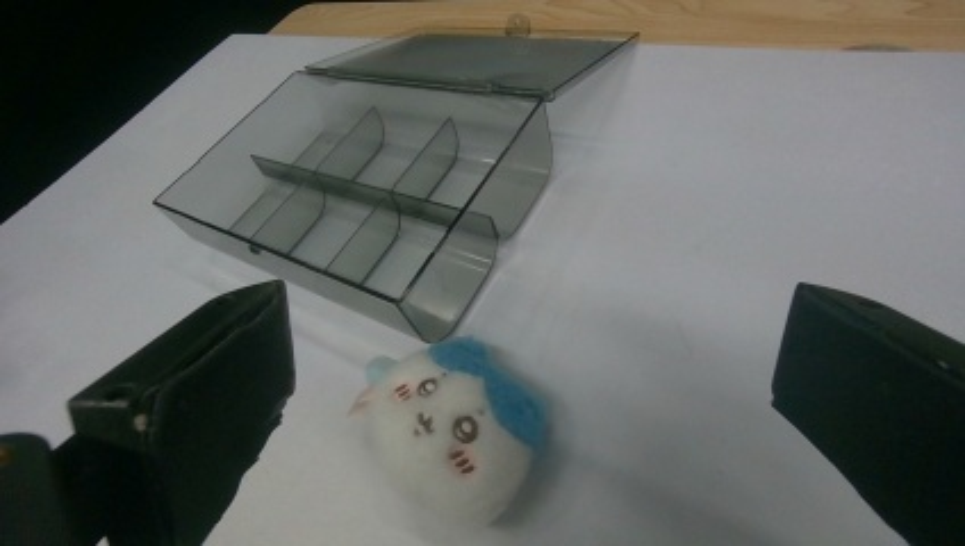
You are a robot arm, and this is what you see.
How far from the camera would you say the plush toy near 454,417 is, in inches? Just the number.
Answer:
6.3
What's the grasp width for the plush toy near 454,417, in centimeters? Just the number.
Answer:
5.0
